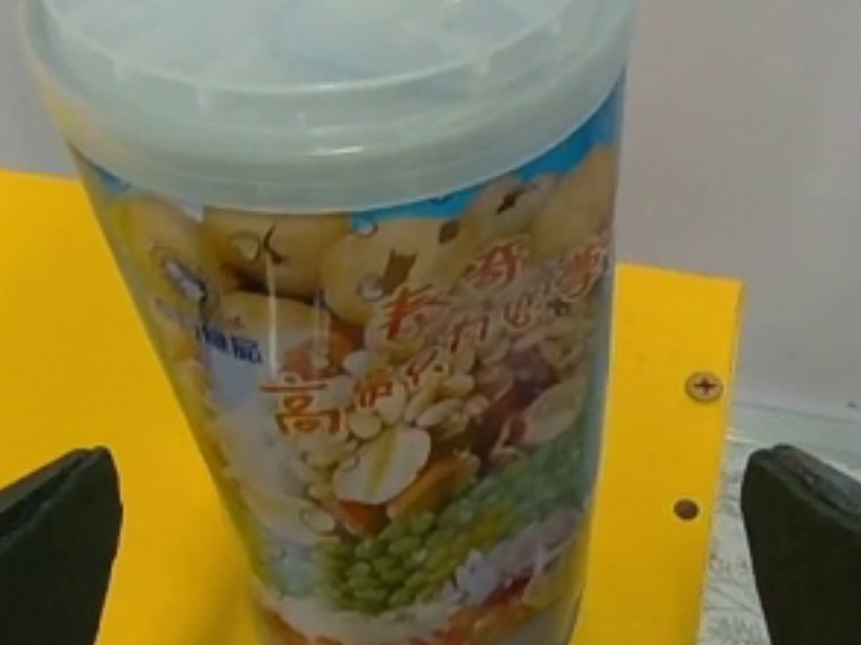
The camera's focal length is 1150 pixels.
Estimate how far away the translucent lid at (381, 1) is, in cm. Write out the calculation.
True size ~ 6.3 cm
Opposite edges: (27, 1), (631, 1)
Size in the image = 631 - 27 = 604 px
Depth = focal length * true size / size in the image = 1150 * 6.3 / 604 = 12.0 cm
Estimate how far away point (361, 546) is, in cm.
15.8
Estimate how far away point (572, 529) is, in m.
0.180
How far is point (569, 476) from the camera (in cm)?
16.6
